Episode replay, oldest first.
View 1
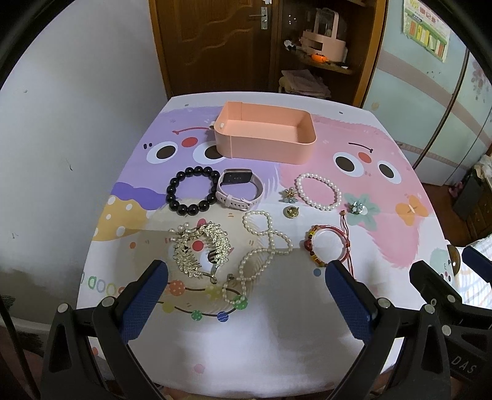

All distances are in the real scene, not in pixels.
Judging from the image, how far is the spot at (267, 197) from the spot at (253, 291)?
13.6 centimeters
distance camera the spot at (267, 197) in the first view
27.6 centimeters
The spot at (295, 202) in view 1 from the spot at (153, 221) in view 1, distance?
20.9 centimeters
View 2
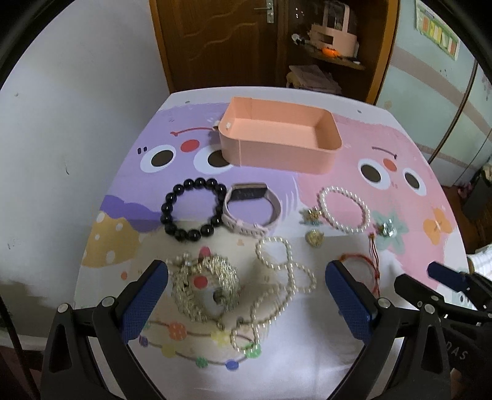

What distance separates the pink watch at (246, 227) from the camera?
19.8 centimeters
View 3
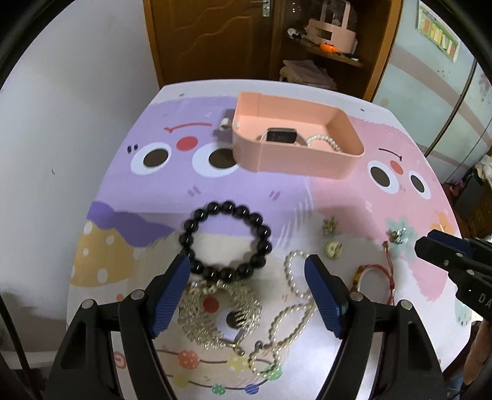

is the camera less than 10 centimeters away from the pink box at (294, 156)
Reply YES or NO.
NO
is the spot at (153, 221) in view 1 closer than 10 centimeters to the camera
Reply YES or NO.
NO
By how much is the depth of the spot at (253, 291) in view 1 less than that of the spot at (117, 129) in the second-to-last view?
54.8 centimeters
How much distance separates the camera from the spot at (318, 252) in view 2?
19.6 centimeters
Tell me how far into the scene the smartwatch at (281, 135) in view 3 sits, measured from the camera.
24.7 centimeters
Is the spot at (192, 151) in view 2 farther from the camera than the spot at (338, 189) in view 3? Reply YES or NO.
YES
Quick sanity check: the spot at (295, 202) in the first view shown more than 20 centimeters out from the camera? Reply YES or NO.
YES
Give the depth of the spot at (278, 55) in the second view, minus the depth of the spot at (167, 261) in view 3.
82.4 centimeters
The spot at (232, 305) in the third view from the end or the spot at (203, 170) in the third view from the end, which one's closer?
the spot at (232, 305) in the third view from the end
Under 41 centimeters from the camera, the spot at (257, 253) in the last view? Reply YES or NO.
YES
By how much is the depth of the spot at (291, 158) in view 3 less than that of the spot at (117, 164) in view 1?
63.3 centimeters
